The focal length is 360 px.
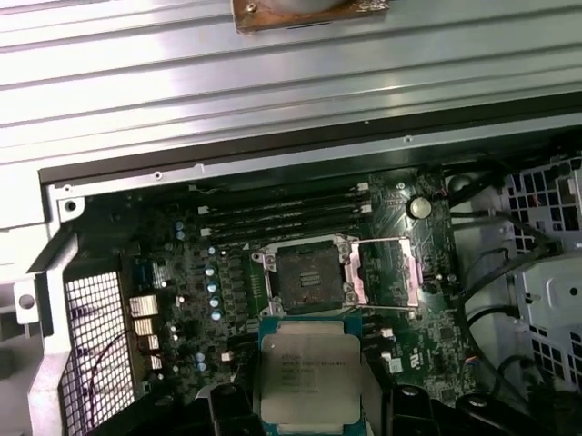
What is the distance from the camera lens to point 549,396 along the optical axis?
0.28 m

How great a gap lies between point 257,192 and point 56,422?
22.6 centimetres

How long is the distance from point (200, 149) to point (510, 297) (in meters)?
0.34

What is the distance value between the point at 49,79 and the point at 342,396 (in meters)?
0.41

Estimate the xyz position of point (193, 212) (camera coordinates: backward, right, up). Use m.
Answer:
(-0.344, -0.092, 0.010)

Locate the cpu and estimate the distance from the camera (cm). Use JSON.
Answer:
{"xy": [309, 367], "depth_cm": 15.3}

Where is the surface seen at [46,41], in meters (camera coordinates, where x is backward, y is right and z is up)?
(-0.364, -0.249, 0.186)

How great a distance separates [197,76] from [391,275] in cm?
27.7

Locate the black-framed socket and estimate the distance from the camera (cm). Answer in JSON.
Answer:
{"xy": [300, 272], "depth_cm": 34.1}

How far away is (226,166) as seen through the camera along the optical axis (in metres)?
0.20

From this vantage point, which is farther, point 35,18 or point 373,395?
point 35,18

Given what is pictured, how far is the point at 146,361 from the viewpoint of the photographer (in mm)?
324

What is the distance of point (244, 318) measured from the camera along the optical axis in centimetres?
33.6

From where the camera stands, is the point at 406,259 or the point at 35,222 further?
the point at 406,259

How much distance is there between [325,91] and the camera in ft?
1.21

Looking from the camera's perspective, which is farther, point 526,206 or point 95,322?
point 526,206

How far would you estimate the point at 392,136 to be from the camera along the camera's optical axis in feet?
0.64

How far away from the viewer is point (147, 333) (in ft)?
1.03

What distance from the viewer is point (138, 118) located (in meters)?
0.36
